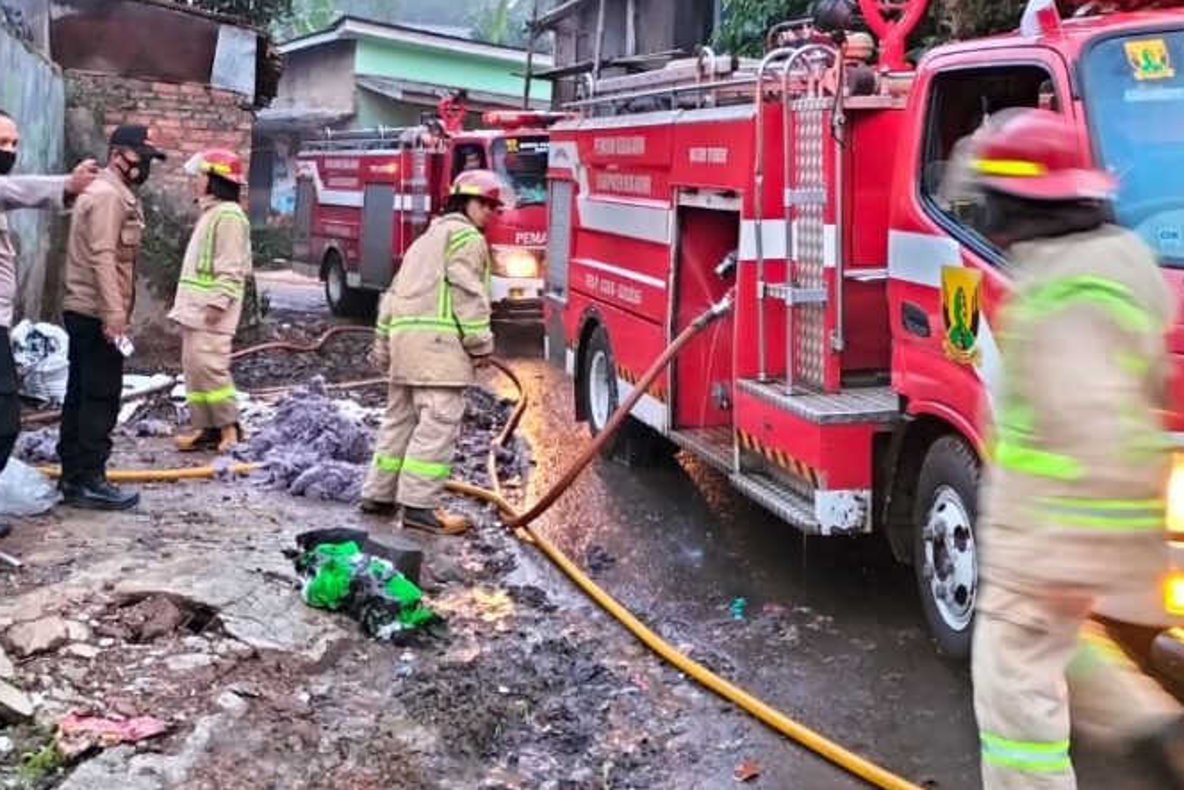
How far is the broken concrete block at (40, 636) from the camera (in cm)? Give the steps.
Edges: (5, 644), (68, 628)
Actual size ≈ 20.8 cm
Apparent size = √((68 - 5)² + (644 - 628)²) = 65 px
Focal length ≈ 1370 px
Distance from the camera = focal length · actual size / apparent size = 1370 · 20.8 / 65 = 438.4 cm
